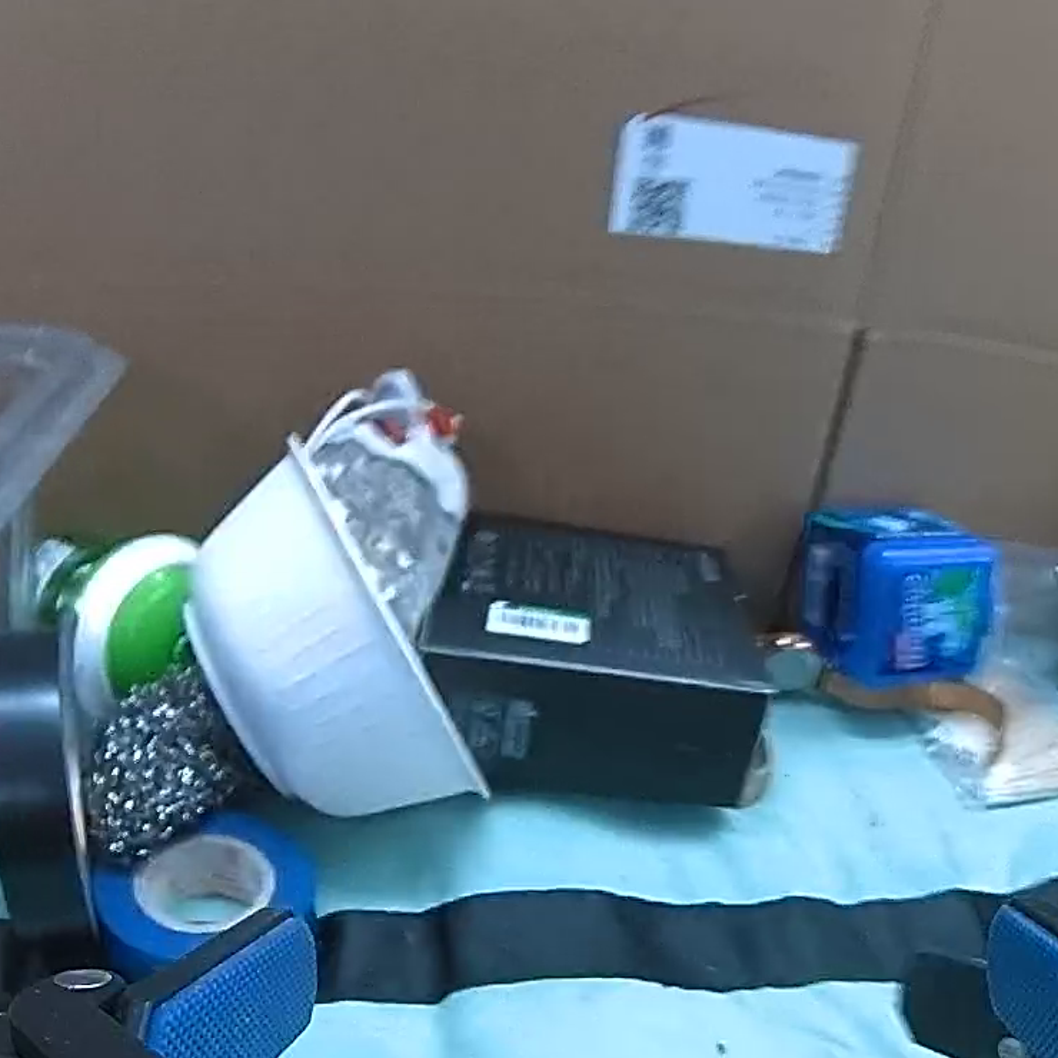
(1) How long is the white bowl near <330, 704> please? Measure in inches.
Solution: around 3.5 in
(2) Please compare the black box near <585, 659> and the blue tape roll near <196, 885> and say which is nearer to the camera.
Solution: the blue tape roll
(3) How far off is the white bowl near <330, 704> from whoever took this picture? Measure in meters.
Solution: around 0.253 m
